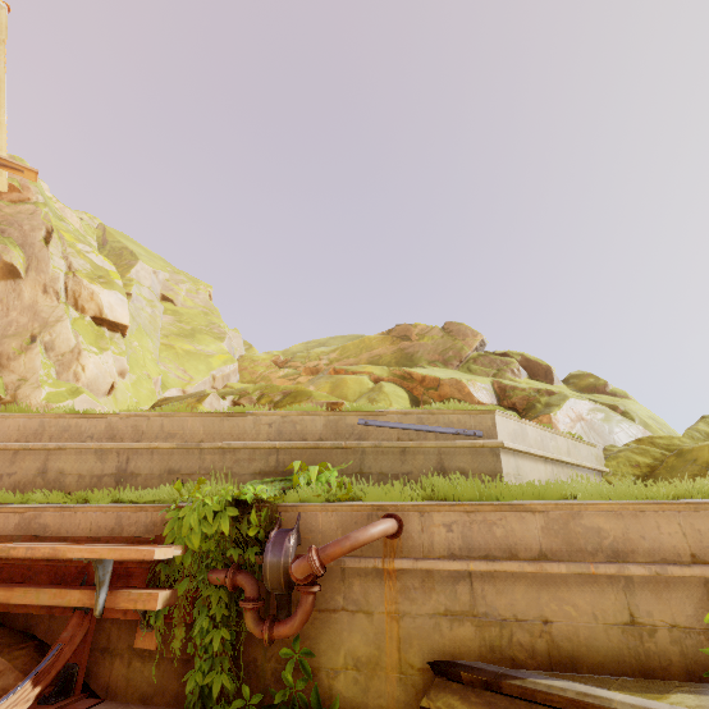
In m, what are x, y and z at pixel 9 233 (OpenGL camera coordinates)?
(-10.74, 3.75, -12.38)

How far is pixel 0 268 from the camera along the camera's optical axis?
11364mm

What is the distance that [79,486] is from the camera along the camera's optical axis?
6.55m

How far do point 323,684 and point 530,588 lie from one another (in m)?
2.20

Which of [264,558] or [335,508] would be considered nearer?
[264,558]

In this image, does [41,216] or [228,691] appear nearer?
[228,691]

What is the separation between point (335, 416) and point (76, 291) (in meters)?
10.1

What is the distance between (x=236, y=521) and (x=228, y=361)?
14.5m

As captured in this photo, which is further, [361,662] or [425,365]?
[425,365]

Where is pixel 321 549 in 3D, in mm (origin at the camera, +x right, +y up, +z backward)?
(-307, -1814, -3821)

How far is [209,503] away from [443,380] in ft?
36.5

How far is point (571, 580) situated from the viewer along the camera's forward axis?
393cm

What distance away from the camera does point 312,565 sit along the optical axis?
3.72 meters

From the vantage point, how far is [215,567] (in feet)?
14.7

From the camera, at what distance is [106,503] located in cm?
569

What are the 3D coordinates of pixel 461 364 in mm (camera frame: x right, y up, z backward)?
(4703, -437, -18246)

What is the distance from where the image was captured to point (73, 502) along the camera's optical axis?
578 centimetres

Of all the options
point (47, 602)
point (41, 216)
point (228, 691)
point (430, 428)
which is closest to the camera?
point (228, 691)

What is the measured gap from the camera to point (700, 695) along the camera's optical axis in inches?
127

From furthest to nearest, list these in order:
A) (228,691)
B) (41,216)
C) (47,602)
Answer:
(41,216) → (47,602) → (228,691)

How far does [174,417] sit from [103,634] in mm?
3141

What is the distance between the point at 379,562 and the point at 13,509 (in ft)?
16.4

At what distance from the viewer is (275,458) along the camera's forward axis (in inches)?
261
